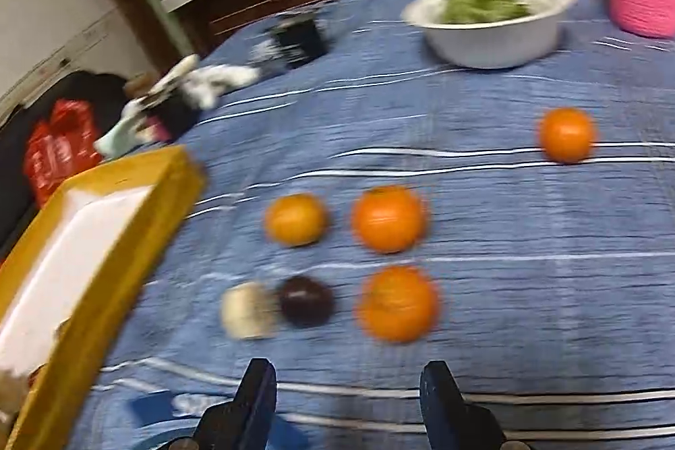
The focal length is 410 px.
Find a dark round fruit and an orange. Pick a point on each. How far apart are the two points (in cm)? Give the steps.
Dark round fruit: pixel (306, 300), depth ≈ 19.5 cm
Orange: pixel (397, 303), depth ≈ 16.6 cm
Gap across the image ≈ 3.9 cm
Depth gap = 19.5 − 16.6 = 2.9 cm
Total distance = √(gap across the image² + depth gap²) = √(3.9² + 2.9²) = 4.9 cm
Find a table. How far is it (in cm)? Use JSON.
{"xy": [655, 310], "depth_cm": 14.1}
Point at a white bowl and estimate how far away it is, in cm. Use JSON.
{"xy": [490, 29], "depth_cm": 25.4}
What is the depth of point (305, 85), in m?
0.40
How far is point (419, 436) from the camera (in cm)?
15.1
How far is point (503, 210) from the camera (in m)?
0.21
